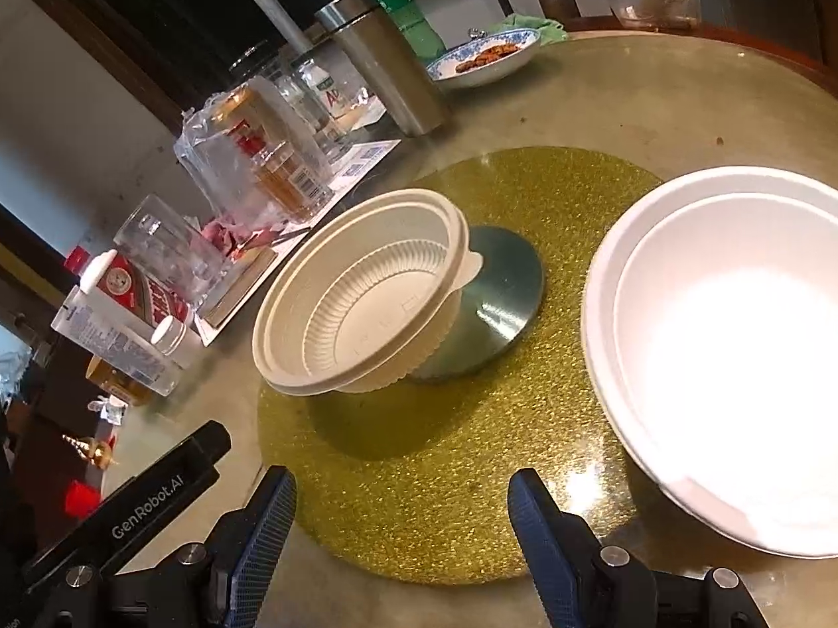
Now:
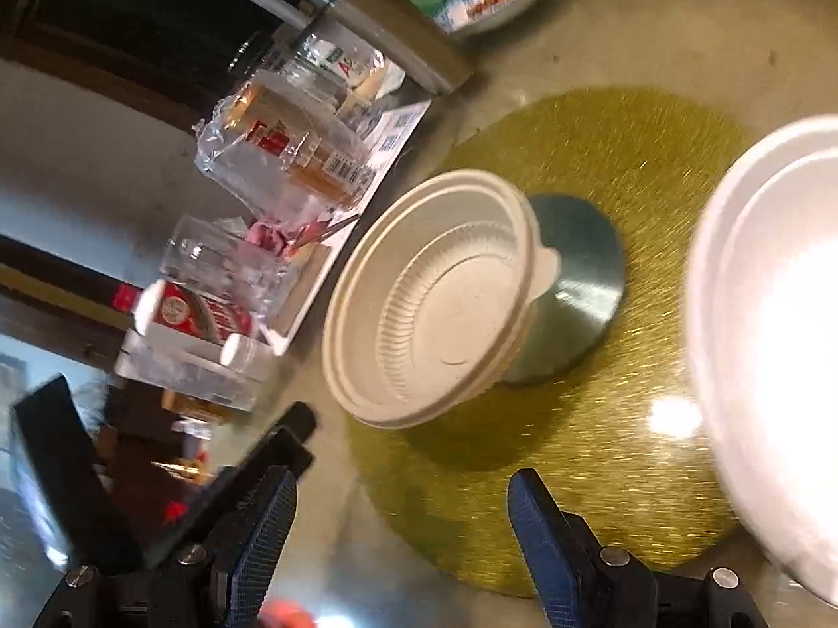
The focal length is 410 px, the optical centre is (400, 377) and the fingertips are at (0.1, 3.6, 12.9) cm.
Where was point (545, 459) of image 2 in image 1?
[448, 450]
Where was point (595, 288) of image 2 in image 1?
[513, 306]
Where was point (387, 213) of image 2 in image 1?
[339, 218]
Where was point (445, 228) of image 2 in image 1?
[388, 241]
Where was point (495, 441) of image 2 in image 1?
[399, 431]
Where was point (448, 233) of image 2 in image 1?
[389, 246]
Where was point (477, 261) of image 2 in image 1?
[409, 274]
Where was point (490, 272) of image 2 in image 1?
[419, 283]
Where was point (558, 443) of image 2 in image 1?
[462, 435]
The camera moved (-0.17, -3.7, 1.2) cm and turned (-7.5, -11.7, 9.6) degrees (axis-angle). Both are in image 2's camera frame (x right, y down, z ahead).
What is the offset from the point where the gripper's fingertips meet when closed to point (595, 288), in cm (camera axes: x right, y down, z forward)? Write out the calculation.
Match in image 1: (513, 306)
Lens distortion: noticeable, but triangulation still works here
Corrected for the turn = (513, 306) rotated by (7.5, 11.7, -9.6) degrees = (595, 213)
Shift in y = 213 − 288 = -75 px
Pixels from centre = 213 − 377 = -164 px
Depth = (focal length × move down − pixels from centre × move ahead) ÷ shift = (410 × (-3.7) − (-164) × 1.2) ÷ (-75) = (-1517 − (-196.8)) ÷ (-75) = -1320.2 ÷ (-75) = 17.6 cm
Right of the camera ≈ 9.3 cm
Down from the camera ≈ -4.2 cm
Offset = (right, down, depth) − fingertips = (9.3, -4.2, 17.6) − (0.1, 3.6, 12.9) = (9.2, -7.8, 4.7) cm
Would closing now pinch that exact spot? no
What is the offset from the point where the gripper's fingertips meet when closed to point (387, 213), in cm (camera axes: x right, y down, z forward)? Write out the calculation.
Match in image 1: (339, 218)
Lens distortion: small
Corrected for the turn = (339, 218) rotated by (7.5, 11.7, -9.6) degrees = (390, 162)
Shift in y = 162 − 213 = -51 px
Pixels from centre = 162 − 377 = -215 px
Depth = (focal length × move down − pixels from centre × move ahead) ÷ shift = (410 × (-3.7) − (-215) × 1.2) ÷ (-51) = (-1517 − (-258)) ÷ (-51) = -1259 ÷ (-51) = 24.7 cm
Right of the camera ≈ -0.9 cm
Down from the camera ≈ -10.5 cm
Offset = (right, down, depth) − fingertips = (-0.9, -10.5, 24.7) − (0.1, 3.6, 12.9) = (-1.0, -14.1, 11.8) cm
Would closing now pinch that exact spot? no
